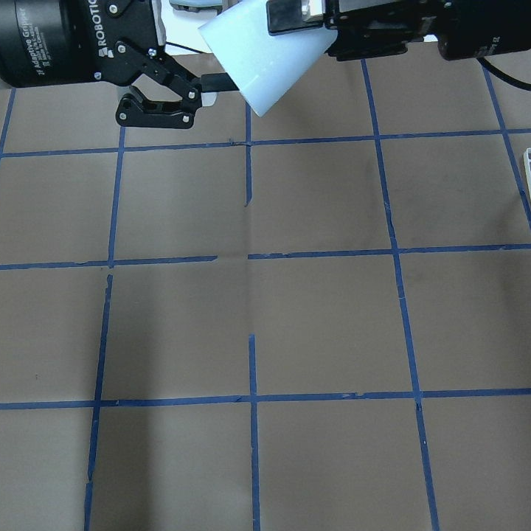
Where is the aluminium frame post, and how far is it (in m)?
(225, 4), 0.381 m
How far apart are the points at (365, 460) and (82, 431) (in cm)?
42.0
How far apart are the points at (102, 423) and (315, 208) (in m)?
0.502
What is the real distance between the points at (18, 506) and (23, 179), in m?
0.571
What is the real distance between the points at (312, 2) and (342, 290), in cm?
56.8
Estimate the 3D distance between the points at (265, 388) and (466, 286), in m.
0.368
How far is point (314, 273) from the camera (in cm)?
86.4
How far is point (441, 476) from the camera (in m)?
0.725
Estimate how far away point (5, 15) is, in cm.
32.8
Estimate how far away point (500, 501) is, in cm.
71.2
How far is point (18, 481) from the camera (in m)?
0.752
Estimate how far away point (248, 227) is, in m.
0.905
